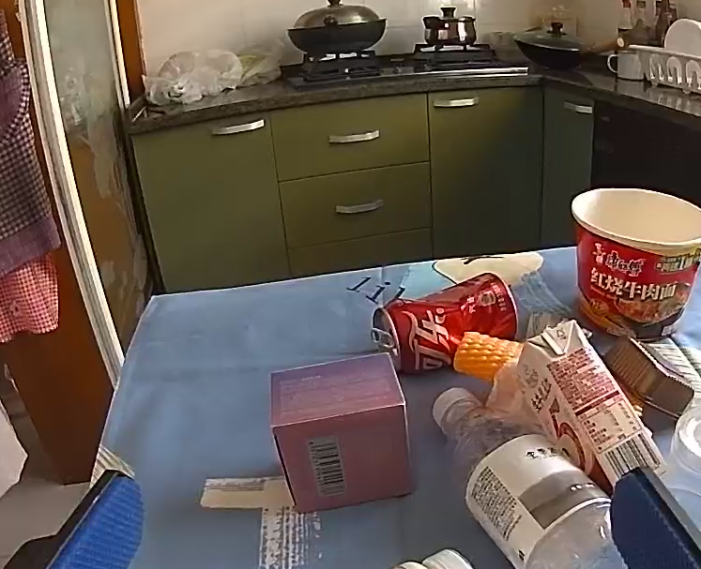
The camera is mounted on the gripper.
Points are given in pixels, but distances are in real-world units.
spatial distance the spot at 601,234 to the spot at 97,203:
109.0 cm
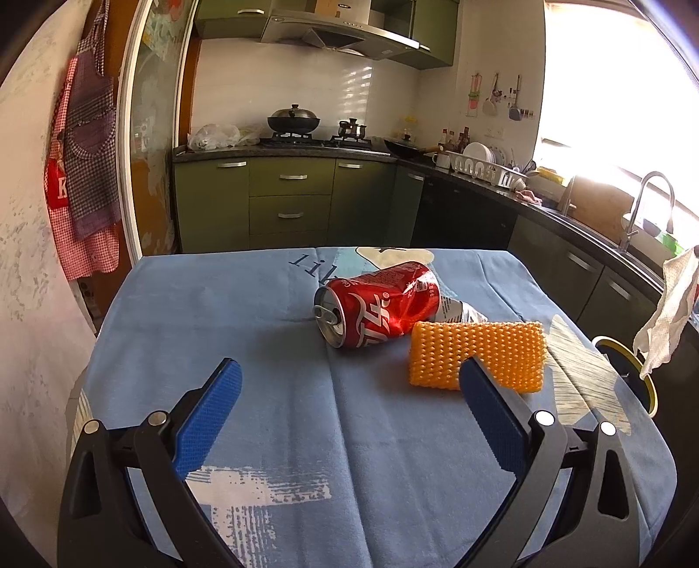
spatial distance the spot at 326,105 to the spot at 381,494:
207.1 cm
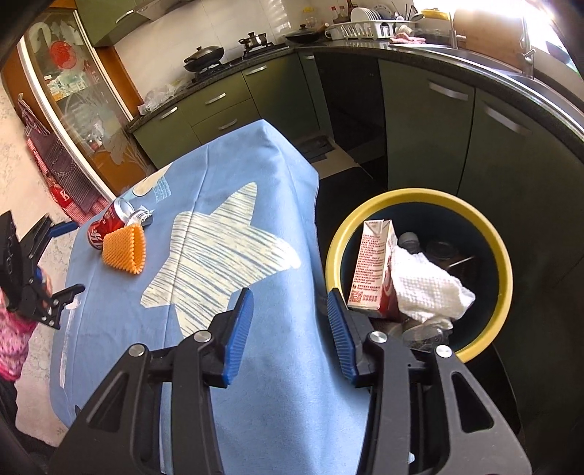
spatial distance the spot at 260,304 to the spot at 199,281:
8.2 cm
